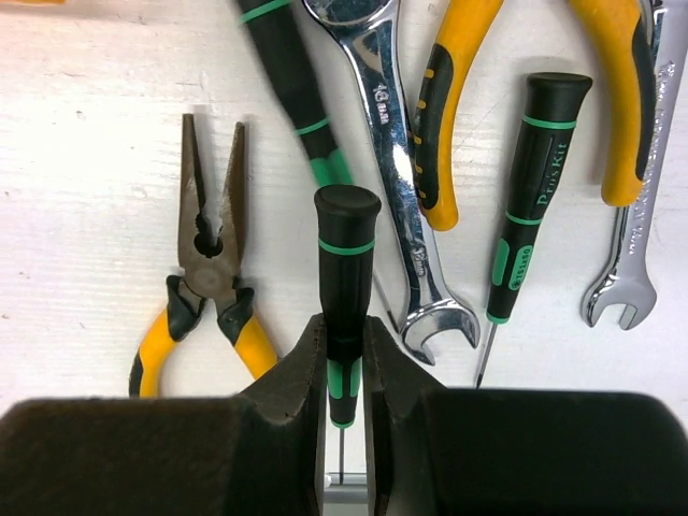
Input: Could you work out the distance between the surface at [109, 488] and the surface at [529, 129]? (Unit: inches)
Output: 6 in
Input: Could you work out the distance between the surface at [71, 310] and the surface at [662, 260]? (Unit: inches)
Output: 10 in
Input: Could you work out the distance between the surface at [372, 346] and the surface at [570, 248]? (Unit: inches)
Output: 4 in
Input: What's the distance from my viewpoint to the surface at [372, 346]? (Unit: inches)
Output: 4 in
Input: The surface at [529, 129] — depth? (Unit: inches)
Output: 5 in
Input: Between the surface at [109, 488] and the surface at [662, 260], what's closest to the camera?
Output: The surface at [109, 488]
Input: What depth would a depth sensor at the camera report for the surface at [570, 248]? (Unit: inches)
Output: 7 in
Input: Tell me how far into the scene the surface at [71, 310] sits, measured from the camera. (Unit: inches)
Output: 7 in
